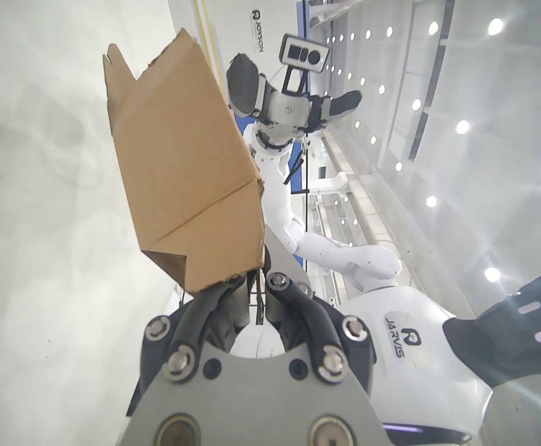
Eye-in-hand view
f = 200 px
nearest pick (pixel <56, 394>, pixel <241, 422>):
pixel <241, 422>
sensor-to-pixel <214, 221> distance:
100 millimetres
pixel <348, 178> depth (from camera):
6076 millimetres
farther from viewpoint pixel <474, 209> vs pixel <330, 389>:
pixel <474, 209>
